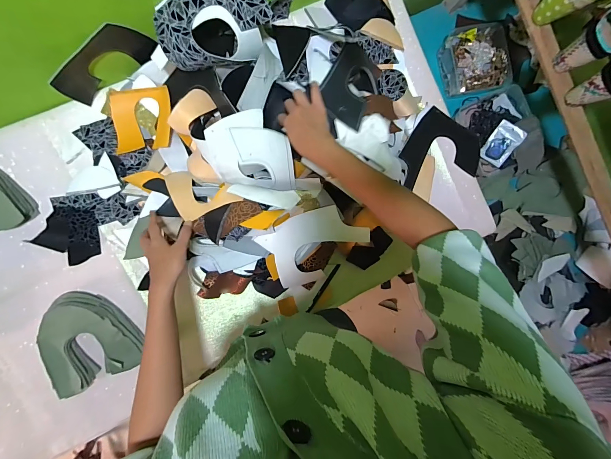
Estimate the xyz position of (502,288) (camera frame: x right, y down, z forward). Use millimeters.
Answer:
(203, 60, 307)

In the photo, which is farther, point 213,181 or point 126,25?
point 213,181

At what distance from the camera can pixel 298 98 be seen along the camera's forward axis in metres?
0.503

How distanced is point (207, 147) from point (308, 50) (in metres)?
0.264

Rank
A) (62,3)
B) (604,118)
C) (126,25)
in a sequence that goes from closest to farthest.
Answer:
(62,3)
(126,25)
(604,118)

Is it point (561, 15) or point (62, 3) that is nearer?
point (62, 3)

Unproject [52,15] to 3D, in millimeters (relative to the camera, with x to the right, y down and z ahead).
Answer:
(-343, -290, 404)

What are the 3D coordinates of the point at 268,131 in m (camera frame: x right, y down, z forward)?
(-0.062, -0.163, 0.496)

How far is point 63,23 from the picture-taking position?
41.9 centimetres

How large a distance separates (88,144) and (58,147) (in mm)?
60

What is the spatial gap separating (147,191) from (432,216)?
1.674 feet

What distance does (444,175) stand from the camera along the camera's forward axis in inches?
26.73

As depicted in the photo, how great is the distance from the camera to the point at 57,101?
552mm

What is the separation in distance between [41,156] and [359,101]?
0.599 meters

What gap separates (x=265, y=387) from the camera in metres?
0.279

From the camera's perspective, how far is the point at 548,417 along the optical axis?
0.605 ft

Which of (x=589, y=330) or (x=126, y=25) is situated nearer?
(x=126, y=25)

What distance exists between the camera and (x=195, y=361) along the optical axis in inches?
24.14

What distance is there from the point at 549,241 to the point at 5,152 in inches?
50.87

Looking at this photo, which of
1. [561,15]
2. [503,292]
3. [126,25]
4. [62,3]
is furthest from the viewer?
[561,15]

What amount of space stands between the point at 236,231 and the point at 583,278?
99.7cm

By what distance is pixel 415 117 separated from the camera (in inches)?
25.27

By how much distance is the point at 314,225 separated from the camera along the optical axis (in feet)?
1.858
